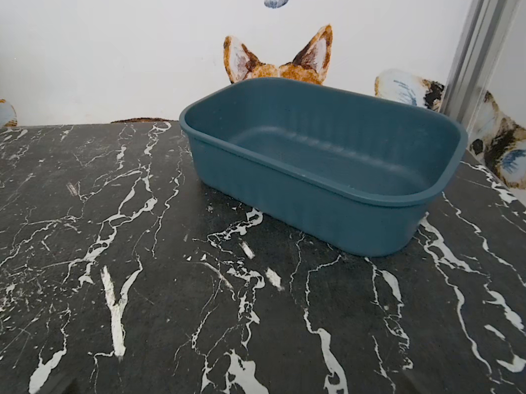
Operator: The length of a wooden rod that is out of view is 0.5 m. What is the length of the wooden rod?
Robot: The wooden rod is 0.5 m long.
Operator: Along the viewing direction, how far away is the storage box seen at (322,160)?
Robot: ~38.2 cm
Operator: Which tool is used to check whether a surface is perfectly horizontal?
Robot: A spirit level
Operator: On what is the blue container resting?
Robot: On a dark surface
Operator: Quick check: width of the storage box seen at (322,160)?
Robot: ~21.2 cm
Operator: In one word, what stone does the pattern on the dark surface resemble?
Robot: Marble
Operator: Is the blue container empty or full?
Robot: The blue container appears to be empty.
